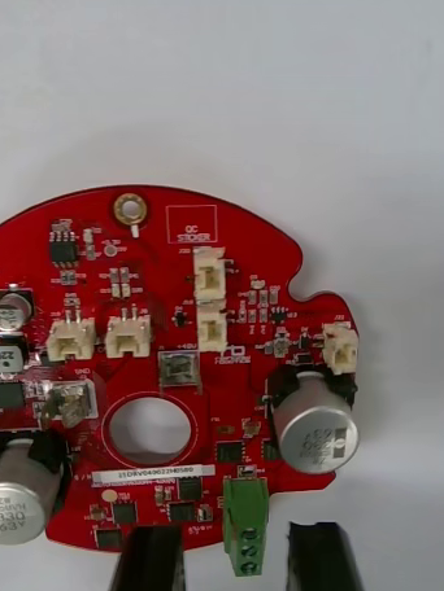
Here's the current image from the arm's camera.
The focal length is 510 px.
Is the point at column 378, row 442 nearer than 2 in to the camera or not? Write 1 for yes and 0 for no.
0
Is the round red circuit board located at column 155, row 377 in excess of 7.5 in from the lens? Write 1 for yes and 0 for no.
0
Is the point at column 271, row 18 nearer than 2.9 in to the camera or not? Write 1 for yes and 0 for no.
0
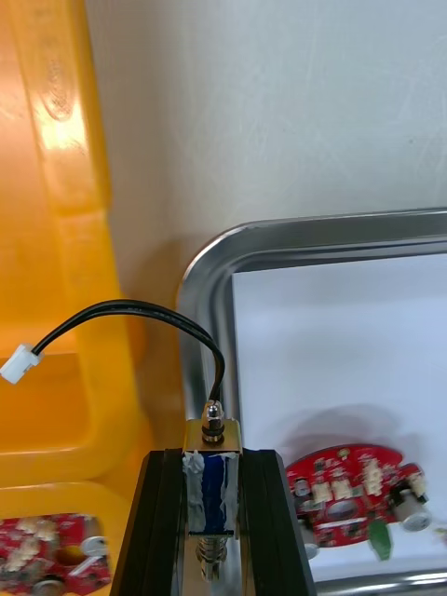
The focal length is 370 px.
Is the point at column 167, row 166 nearer than 3.7 in to the camera or not? Write 1 for yes and 0 for no.
0
Is the point at column 317, row 353 in excess of 5.1 in from the lens? Write 1 for yes and 0 for no.
1
Is the point at column 105, row 460 nearer than 7 in to the camera or not? Write 1 for yes and 0 for no.
1
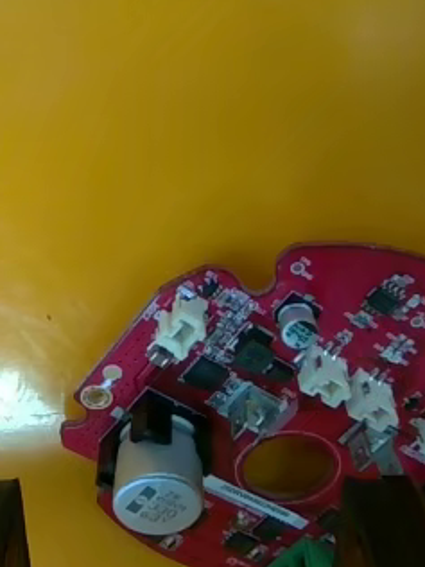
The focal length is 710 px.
Is the round red circuit board located at column 312, row 399 nearer than 9.9 in to the camera or not? Write 1 for yes and 0 for no.
1
Is the point at column 257, row 488 in excess of 3 in from the lens? Write 1 for yes and 0 for no.
1
Is the point at column 56, row 368 nearer than 7.5 in to the camera or not? Write 1 for yes and 0 for no.
1
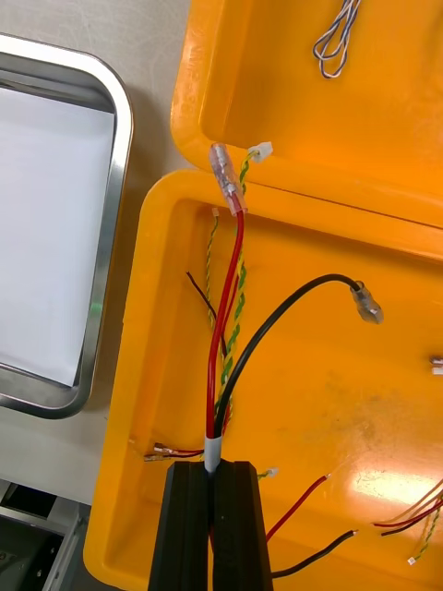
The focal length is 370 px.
Is the bin located at column 370, row 388 nearer than 6 in to the camera or not? Write 1 for yes and 0 for no.
0
Is the point at column 20, row 180 in excess of 20 in from the lens? Write 1 for yes and 0 for no.
0
Is the point at column 55, row 221 nearer than 19 in to the camera or not? Write 1 for yes and 0 for no.
1
